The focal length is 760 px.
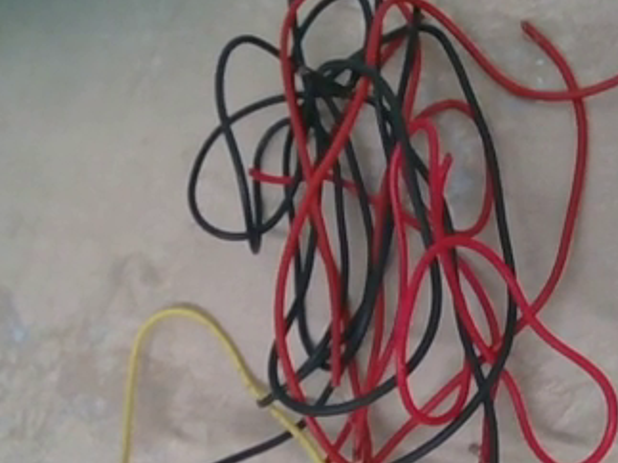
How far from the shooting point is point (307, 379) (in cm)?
28.4

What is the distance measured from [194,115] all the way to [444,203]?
0.454 ft

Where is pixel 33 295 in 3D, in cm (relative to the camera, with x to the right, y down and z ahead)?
(-13.1, 3.1, 36.5)

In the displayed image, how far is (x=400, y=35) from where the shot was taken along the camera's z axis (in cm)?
29.9

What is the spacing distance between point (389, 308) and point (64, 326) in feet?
0.530

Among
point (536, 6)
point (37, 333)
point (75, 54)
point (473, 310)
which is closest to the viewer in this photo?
point (473, 310)

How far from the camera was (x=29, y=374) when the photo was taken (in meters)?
0.354

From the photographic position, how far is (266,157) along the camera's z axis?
1.054ft

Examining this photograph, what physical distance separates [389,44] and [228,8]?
91 millimetres

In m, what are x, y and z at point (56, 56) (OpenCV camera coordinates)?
(-0.129, -0.089, 0.401)

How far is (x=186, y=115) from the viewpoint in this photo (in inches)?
13.72

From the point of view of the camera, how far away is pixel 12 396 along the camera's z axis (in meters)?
0.355

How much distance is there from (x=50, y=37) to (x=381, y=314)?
0.248 meters

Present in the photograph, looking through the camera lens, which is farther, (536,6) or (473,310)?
(536,6)

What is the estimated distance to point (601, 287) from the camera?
24.2cm

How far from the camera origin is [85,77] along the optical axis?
1.270ft

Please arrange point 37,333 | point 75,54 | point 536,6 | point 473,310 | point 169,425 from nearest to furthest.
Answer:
point 473,310, point 536,6, point 169,425, point 37,333, point 75,54

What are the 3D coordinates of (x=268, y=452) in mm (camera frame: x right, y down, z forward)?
(-15, 85, 284)

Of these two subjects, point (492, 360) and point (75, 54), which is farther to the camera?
point (75, 54)

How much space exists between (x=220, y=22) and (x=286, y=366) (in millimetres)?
171

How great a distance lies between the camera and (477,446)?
0.808ft

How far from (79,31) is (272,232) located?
0.554 feet

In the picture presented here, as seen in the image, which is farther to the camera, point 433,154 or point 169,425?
point 169,425
